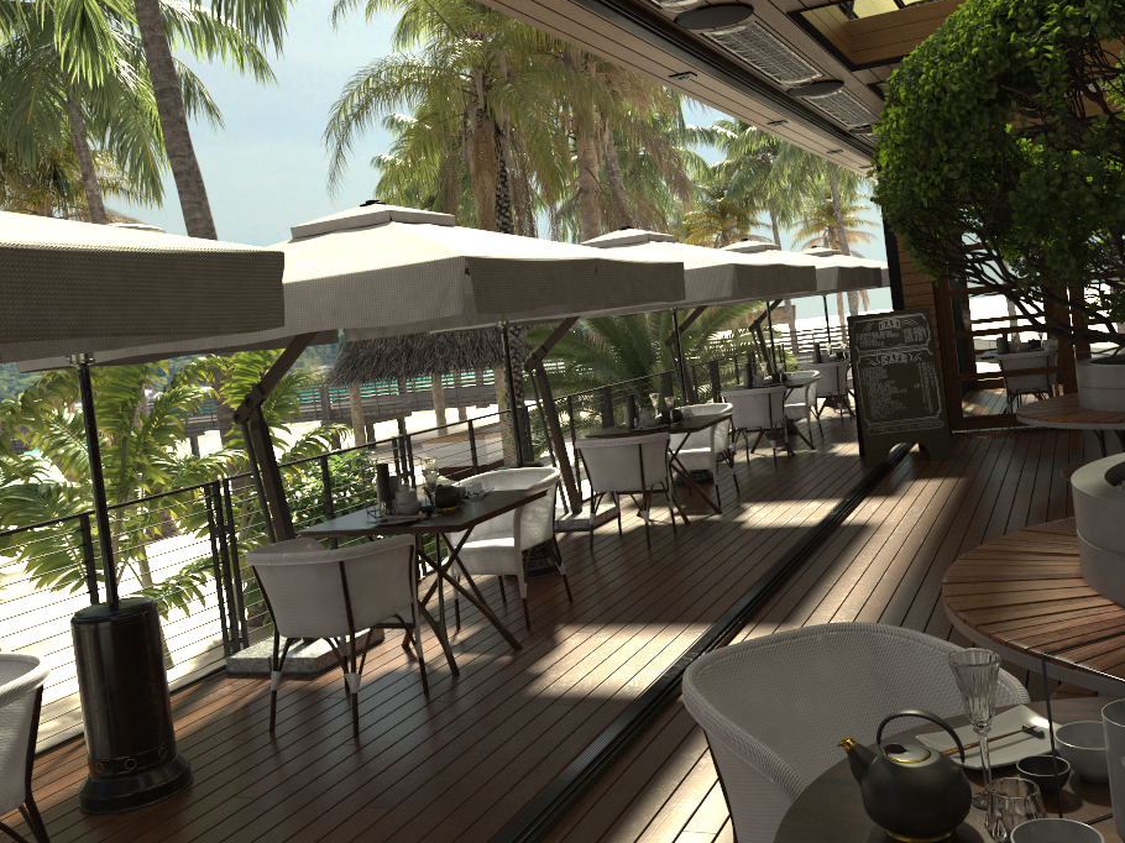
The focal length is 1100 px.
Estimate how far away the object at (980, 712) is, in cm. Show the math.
Edge pixels: (949, 654), (986, 800)
Real size ≈ 23.3 cm
Apparent size = √((986 − 949)² + (800 − 654)²) = 151 px
Depth = focal length × real size ÷ apparent size = 1100 × 23.3 ÷ 151 = 169.7 cm
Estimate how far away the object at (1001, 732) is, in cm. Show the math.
Edge pixels: (935, 750), (1046, 718)
Real size ≈ 19.7 cm
Apparent size = √((1046 − 935)² + (750 − 718)²) = 116 px
Depth = focal length × real size ÷ apparent size = 1100 × 19.7 ÷ 116 = 186.8 cm
